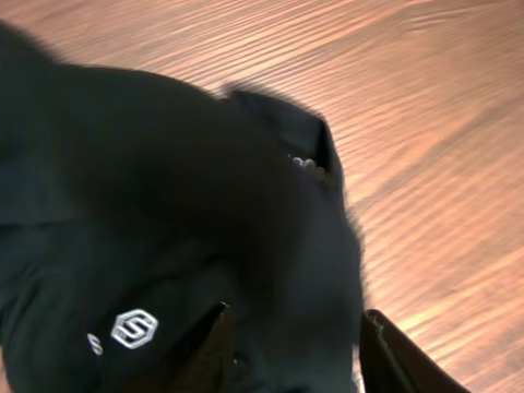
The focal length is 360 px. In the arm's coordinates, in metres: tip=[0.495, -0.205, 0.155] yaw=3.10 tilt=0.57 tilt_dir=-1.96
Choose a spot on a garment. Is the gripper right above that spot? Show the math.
Garment: at (140, 214)
Where the gripper would land: (249, 263)
Gap right in the picture ≈ -0.070 m
Gap up in the picture ≈ 0.032 m
Picture right, in the arm's axes = (cos(yaw), sin(yaw)) = (cos(3.10), sin(3.10)) = (-0.999, 0.042)
Picture up, in the arm's axes = (-sin(yaw), cos(yaw)) = (-0.042, -0.999)
Move = gap right × picture right + gap up × picture up = -0.070 × (-0.999, 0.042) + 0.032 × (-0.042, -0.999) = (0.069, -0.035) m
Target = tip + move = (0.495, -0.205) + (0.069, -0.035) = (0.564, -0.240) m
Length of the move = √(0.069² + (-0.035)²) = 0.077 m
Lined up (within 0.02 m)? 0.077 ≥ 0.02, so no
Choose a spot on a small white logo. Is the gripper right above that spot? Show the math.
Small white logo: at (135, 326)
Where the gripper would land: (249, 263)
Gap right in the picture ≈ -0.069 m
Gap up in the picture ≈ -0.036 m
Picture right, in the arm's axes = (cos(yaw), sin(yaw)) = (cos(3.10), sin(3.10)) = (-0.999, 0.042)
Picture up, in the arm's axes = (-sin(yaw), cos(yaw)) = (-0.042, -0.999)
Move = gap right × picture right + gap up × picture up = -0.069 × (-0.999, 0.042) + (-0.036) × (-0.042, -0.999) = (0.070, 0.033) m
Target = tip + move = (0.495, -0.205) + (0.070, 0.033) = (0.565, -0.172) m
Length of the move = √(0.070² + 0.033²) = 0.077 m
Lined up (within 0.02 m)? 0.077 ≥ 0.02, so no
